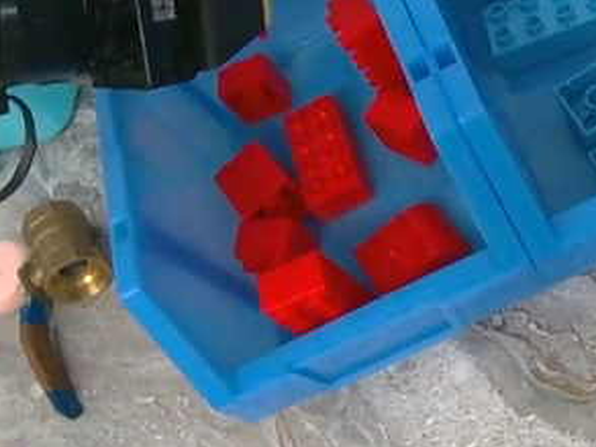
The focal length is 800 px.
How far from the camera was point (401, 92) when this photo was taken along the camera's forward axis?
40.7cm

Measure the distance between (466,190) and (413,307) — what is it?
5.9 cm

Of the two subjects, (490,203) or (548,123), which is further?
(548,123)

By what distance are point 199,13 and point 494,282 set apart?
0.157m

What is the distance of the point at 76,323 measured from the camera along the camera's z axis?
0.497m

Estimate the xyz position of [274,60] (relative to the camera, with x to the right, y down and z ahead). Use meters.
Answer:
(-0.013, -0.099, 0.493)

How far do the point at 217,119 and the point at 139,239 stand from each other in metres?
0.160

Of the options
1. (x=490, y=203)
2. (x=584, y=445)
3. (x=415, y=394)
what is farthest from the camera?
(x=415, y=394)

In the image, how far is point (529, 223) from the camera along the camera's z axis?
0.983 ft

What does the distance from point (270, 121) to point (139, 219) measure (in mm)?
151

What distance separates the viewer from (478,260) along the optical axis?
31.8 centimetres

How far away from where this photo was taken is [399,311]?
329 mm

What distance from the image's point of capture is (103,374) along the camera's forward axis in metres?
0.468

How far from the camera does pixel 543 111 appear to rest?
1.290 ft

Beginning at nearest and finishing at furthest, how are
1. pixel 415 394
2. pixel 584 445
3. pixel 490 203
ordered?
pixel 490 203
pixel 584 445
pixel 415 394

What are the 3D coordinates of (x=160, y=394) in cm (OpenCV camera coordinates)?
(-7.4, 9.3, 44.2)

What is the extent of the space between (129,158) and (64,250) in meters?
0.129

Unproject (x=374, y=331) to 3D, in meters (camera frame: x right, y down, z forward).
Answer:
(0.033, 0.046, 0.335)

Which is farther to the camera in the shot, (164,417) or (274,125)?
(274,125)

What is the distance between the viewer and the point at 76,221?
0.498 metres

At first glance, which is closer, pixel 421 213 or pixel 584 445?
pixel 584 445

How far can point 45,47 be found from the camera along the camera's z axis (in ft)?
0.960

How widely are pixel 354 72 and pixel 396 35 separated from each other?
15.1 centimetres
